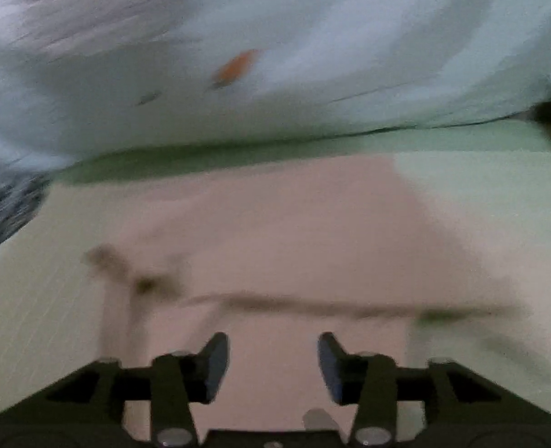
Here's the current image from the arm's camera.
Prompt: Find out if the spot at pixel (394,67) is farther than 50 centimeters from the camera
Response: no

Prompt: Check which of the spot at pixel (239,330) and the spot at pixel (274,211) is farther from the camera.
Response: the spot at pixel (274,211)

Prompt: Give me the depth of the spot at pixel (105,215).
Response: 45.7 centimeters

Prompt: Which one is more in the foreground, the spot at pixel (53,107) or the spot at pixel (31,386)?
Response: the spot at pixel (31,386)

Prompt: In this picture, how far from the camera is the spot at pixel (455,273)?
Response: 25.0 centimeters

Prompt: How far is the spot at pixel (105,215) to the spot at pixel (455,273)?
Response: 45.5 centimeters

